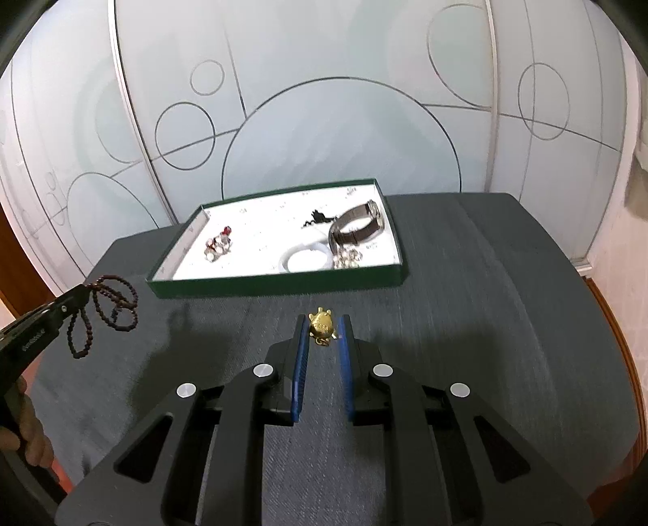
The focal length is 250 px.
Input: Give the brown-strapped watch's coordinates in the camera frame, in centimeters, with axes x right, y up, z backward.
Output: (6.5, 7.3, -35.3)
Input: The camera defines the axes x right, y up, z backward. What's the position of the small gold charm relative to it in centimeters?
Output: (-0.1, -3.4, -12.0)
